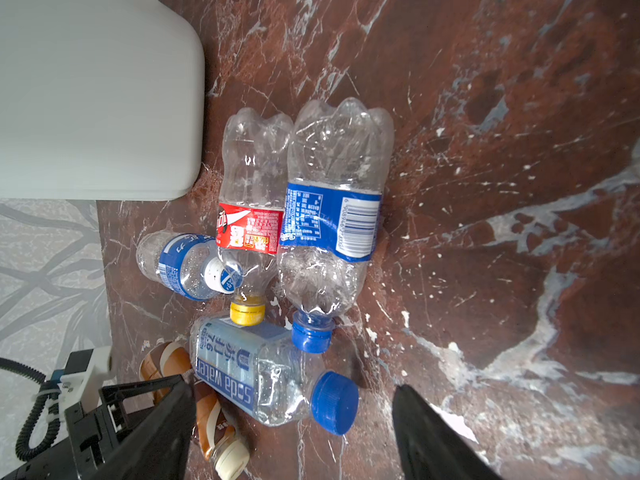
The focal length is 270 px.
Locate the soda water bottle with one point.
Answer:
(248, 370)

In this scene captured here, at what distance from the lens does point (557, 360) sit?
0.143 meters

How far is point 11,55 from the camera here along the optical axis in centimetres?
17.1

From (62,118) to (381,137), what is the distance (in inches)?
10.06

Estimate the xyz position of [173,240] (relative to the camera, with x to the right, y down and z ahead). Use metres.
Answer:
(-0.154, 0.000, 0.268)

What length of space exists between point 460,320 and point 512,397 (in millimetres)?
41

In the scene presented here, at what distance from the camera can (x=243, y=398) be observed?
20.2cm

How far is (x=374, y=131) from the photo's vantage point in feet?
0.504

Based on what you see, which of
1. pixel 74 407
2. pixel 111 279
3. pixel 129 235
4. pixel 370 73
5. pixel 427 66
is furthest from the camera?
pixel 111 279

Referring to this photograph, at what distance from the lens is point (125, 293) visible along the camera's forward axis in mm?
523

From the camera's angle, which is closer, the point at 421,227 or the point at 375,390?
the point at 421,227

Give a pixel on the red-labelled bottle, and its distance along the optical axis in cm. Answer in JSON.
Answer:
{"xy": [250, 226], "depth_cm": 19.7}

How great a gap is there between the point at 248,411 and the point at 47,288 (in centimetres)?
70.6

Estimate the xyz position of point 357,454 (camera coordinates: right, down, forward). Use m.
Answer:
(0.027, 0.152, 0.208)

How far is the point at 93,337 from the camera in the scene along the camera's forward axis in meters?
0.617

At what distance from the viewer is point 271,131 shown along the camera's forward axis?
194 mm

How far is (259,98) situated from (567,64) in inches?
8.66

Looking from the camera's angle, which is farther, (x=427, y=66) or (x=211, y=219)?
(x=211, y=219)

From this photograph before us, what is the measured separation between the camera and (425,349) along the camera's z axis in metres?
0.178
